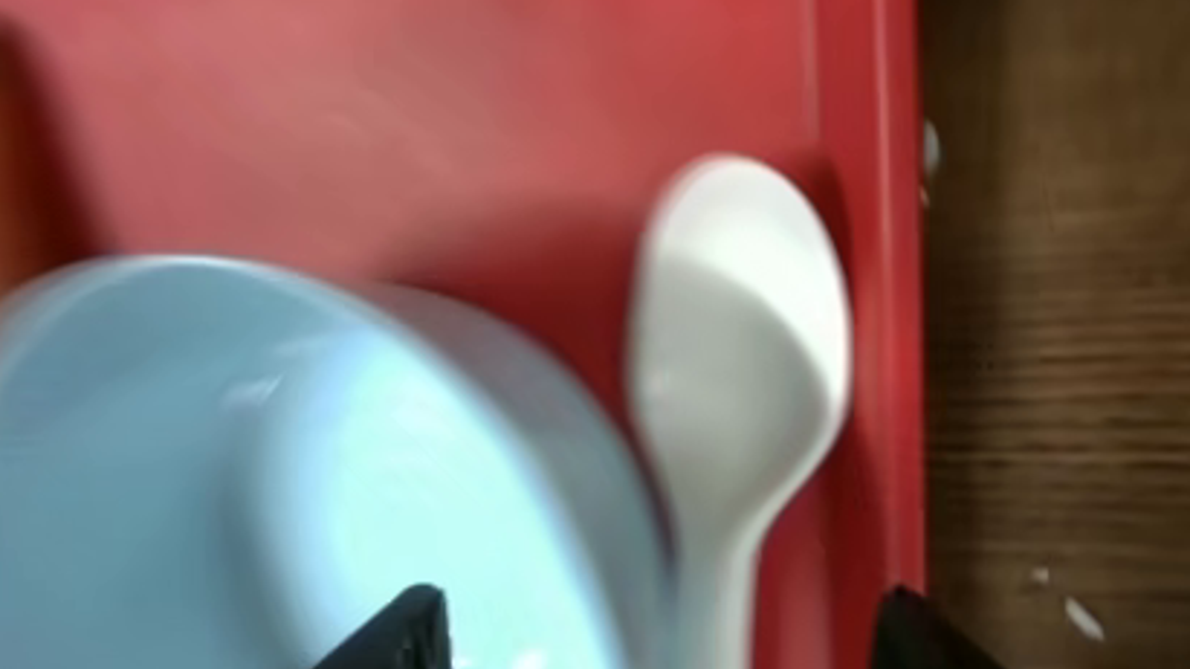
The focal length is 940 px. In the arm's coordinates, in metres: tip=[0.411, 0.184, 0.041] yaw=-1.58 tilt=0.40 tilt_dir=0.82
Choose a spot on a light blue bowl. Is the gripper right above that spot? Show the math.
Light blue bowl: at (259, 447)
Going straight down, the gripper lands at: (733, 509)
Error right in the picture: about -0.077 m
Error up in the picture: about 0.001 m
Picture right, in the arm's axes = (cos(yaw), sin(yaw)) = (cos(-1.58), sin(-1.58)) = (-0.009, -1.000)
Picture up, in the arm's axes = (-sin(yaw), cos(yaw)) = (1.000, -0.009)
Move = error right * picture right + error up * picture up = -0.077 * (-0.009, -1.000) + 0.001 * (1.000, -0.009) = (0.002, 0.077) m
Goal = tip + move = (0.411, 0.184) + (0.002, 0.077) = (0.413, 0.261) m
Distance to move = sqrt(0.002^2 + 0.077^2) = 0.077 m
Lined up (within 0.02 m)? 0.077 >= 0.02, so no
